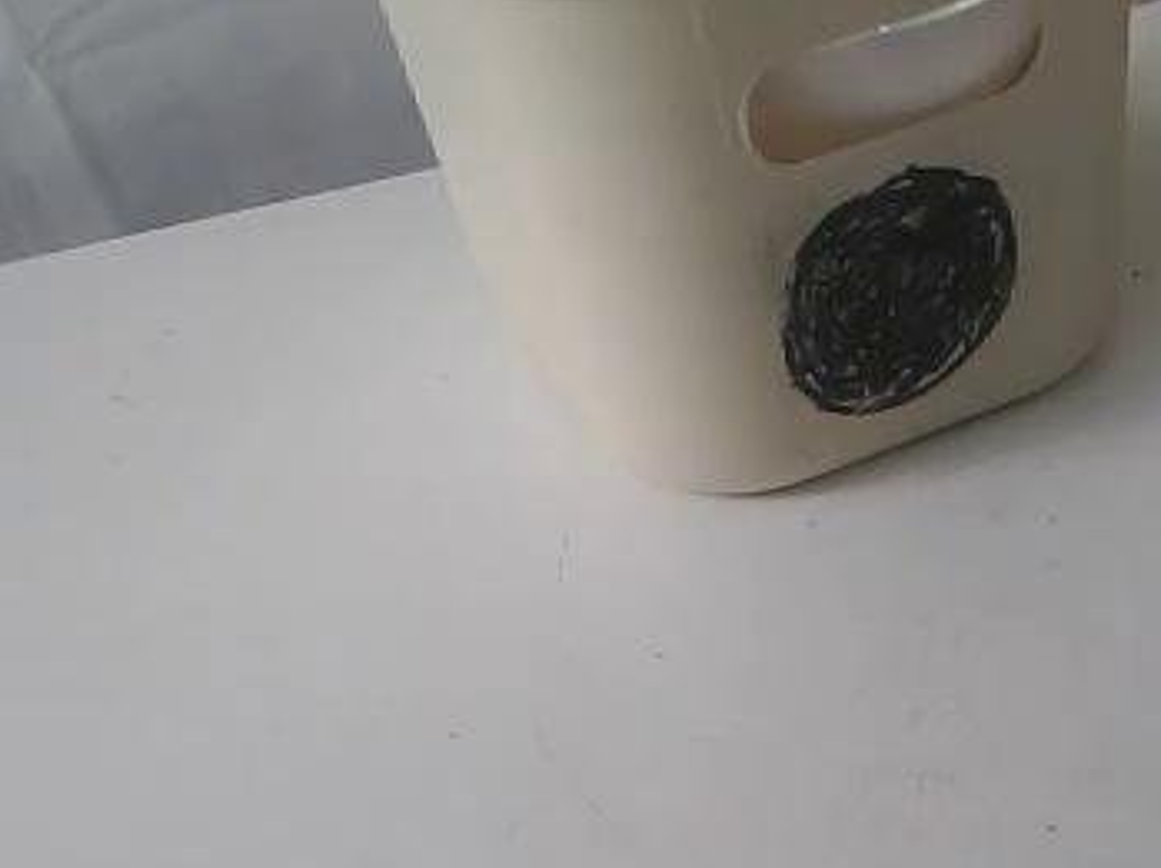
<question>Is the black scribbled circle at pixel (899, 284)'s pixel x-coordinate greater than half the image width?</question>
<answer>yes</answer>
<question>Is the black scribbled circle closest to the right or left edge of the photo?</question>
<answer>right</answer>
